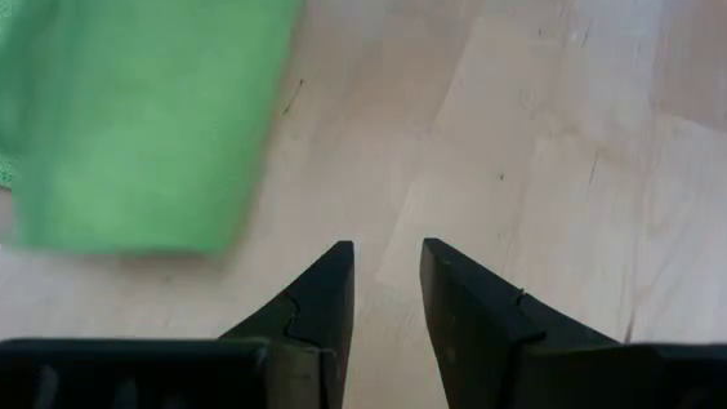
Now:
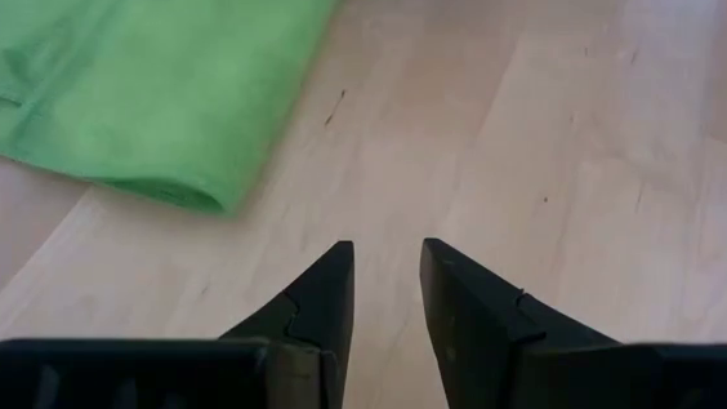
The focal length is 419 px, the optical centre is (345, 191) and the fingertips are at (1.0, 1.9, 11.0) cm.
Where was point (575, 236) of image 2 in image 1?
[531, 214]
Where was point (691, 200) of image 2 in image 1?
[642, 174]
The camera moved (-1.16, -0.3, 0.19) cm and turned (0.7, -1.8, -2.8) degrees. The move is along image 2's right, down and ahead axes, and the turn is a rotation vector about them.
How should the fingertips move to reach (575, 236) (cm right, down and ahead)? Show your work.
Match in image 1: (531, 214)
Lens distortion: small
With the camera's turn undone = (531, 214) rotated by (-0.7, 1.8, 2.8) degrees = (546, 229)
Parallax in x = 546 - 575 = -29 px
Pixels from centre = 546 - 345 = 201 px
Depth = (focal length · move right - pixels from centre · move ahead) / parallax = (419 · (-1.16) - 201 · 0.19) / (-29) = (-486.04 - 38.19) / (-29) = -524.23 / (-29) = 18.1 cm
Right of the camera ≈ 10.1 cm
Down from the camera ≈ 2.0 cm
From the fingertips = (right, down, depth) - fingertips = (10.1, 2.0, 18.1) - (1.0, 1.9, 11.0) = (9.1, 0.1, 7.1) cm
Between the fingers? no
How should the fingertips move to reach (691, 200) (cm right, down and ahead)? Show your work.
Match in image 1: (642, 174)
Lens distortion: small
With the camera's turn undone = (642, 174) rotated by (-0.7, 1.8, 2.8) degrees = (663, 194)
Parallax in x = 663 - 691 = -28 px
Pixels from centre = 663 - 345 = 318 px
Depth = (focal length · move right - pixels from centre · move ahead) / parallax = (419 · (-1.16) - 318 · 0.19) / (-28) = (-486.04 - 60.42) / (-28) = -546.46 / (-28) = 19.5 cm
Right of the camera ≈ 16.4 cm
Down from the camera ≈ 0.4 cm
From the fingertips = (right, down, depth) - fingertips = (16.4, 0.4, 19.5) - (1.0, 1.9, 11.0) = (15.4, -1.5, 8.5) cm
Between the fingers? no
